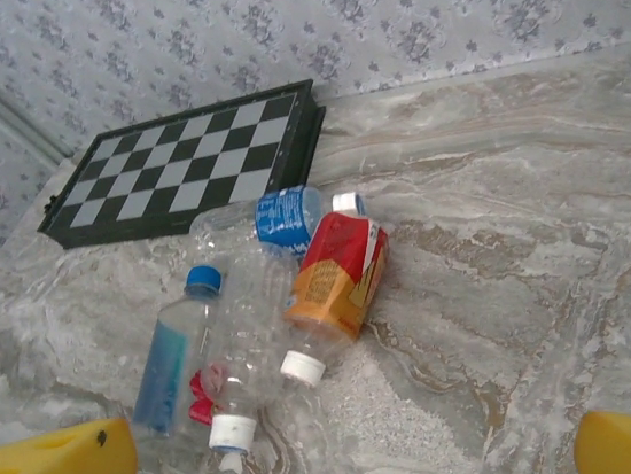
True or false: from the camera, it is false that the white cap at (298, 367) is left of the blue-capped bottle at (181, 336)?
true
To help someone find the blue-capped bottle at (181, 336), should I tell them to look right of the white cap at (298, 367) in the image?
no
